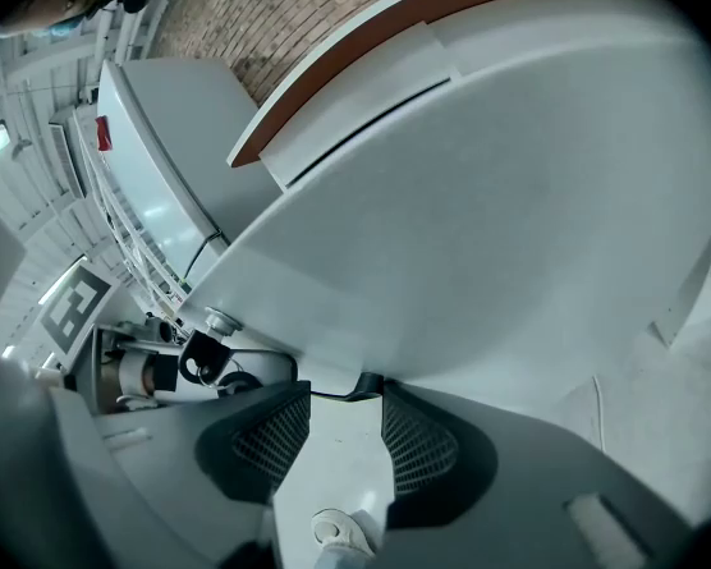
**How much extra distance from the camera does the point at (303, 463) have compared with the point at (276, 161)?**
Depth difference is 21.0 centimetres.

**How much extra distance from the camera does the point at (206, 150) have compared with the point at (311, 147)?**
Depth difference is 18.2 centimetres.

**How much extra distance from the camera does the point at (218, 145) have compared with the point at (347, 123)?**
Depth difference is 22.6 centimetres.

